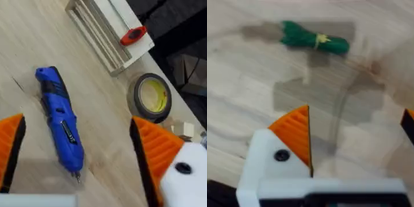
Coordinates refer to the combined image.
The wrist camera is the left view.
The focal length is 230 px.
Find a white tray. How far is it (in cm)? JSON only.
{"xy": [107, 31], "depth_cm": 48.6}
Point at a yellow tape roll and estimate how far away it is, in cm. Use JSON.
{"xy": [151, 96], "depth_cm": 54.7}
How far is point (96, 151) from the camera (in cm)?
47.5
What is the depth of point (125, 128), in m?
0.511
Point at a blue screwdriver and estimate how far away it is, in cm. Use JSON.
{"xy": [60, 126], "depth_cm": 41.4}
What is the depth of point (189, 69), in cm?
169.0
